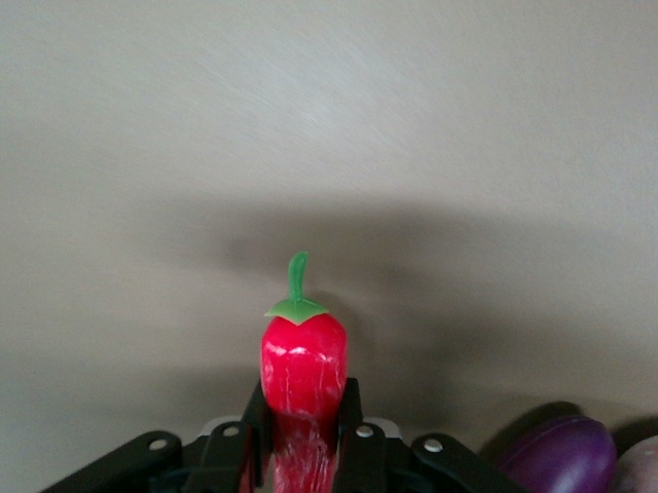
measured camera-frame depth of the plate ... No plate in view
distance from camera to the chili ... 13.0 cm
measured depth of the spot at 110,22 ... 15.2 cm
